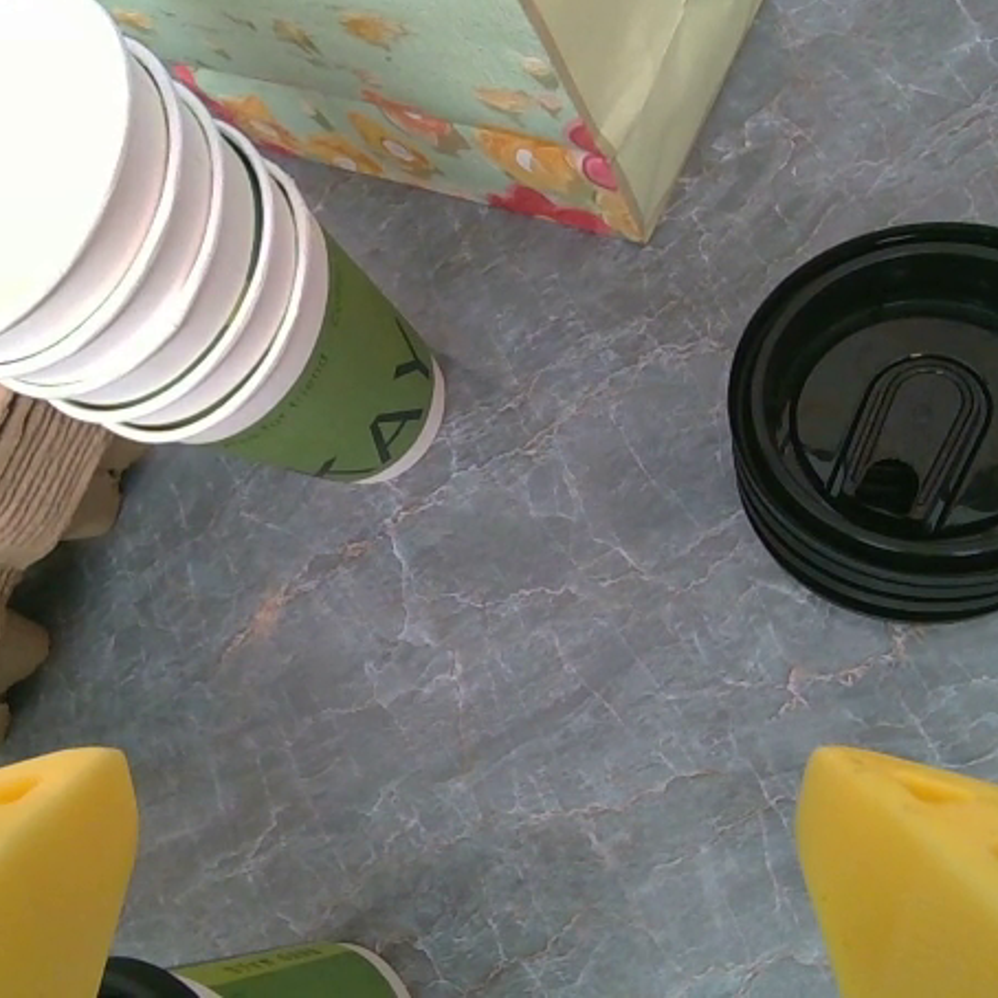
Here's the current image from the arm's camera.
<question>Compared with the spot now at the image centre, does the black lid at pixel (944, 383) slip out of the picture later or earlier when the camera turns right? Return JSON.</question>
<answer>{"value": "later"}</answer>
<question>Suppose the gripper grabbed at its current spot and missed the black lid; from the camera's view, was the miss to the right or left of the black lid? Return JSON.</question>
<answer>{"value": "left"}</answer>
